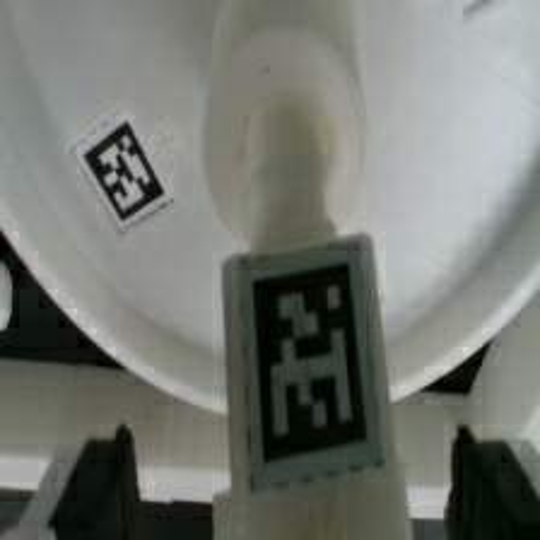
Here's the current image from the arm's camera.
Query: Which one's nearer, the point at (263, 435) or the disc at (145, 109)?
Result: The point at (263, 435)
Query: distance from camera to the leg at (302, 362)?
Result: 2.9 inches
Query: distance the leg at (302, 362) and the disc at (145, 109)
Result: 3.1 inches
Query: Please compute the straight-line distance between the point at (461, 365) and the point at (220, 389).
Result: 4.5 inches
